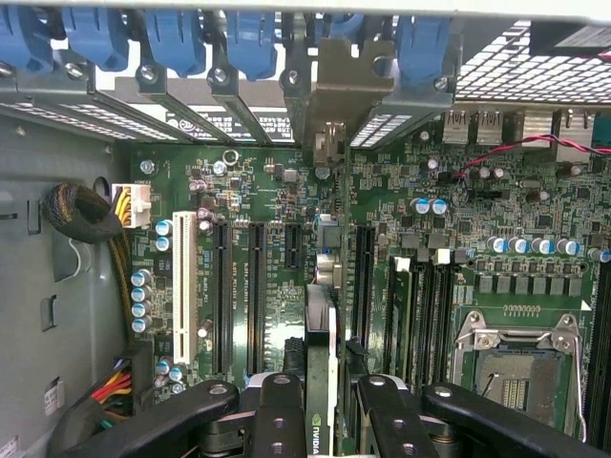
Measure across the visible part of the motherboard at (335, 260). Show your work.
Real size ≈ 27.5 cm
Edge pixels: (131, 243), (598, 282)
Apparent size = √((598 − 131)² + (282 − 243)²) = 469 px
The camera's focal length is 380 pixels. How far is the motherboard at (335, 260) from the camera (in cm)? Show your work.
Distance = focal length × real size / apparent size = 380 × 27.5 / 469 = 22.3 cm
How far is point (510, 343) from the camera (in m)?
0.22
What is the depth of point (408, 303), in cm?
22.0
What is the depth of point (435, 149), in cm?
21.0
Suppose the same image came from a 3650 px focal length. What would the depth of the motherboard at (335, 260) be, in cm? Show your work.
Distance = focal length × real size / apparent size = 3650 × 27.5 / 469 = 214.0 cm
